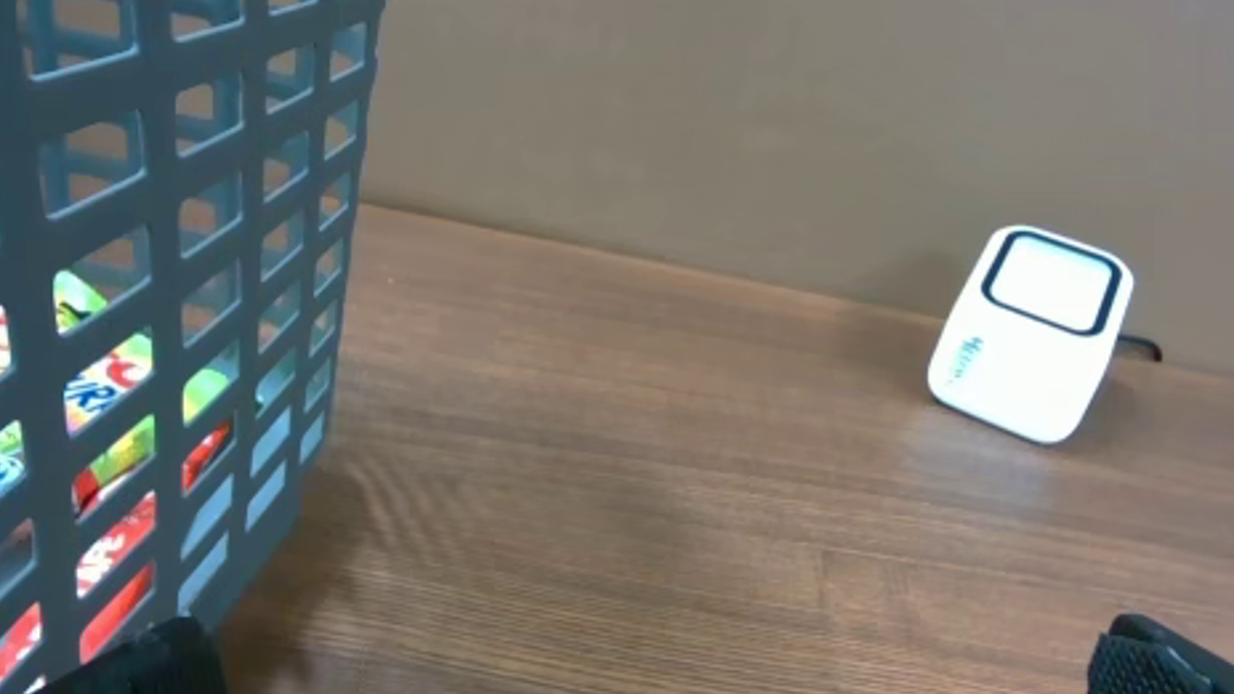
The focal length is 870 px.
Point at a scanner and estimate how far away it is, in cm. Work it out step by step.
Location: (1035, 336)
Opposite edges: (955, 298), (1106, 364)
Span in the image = √((1106 − 955)² + (364 − 298)²) = 165 px
Physical span ≈ 9.0 cm
Distance = focal length × physical span / span in the image = 870 × 9.0 / 165 = 47.5 cm
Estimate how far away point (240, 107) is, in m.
0.199
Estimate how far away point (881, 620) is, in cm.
35.6
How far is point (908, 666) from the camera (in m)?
0.337
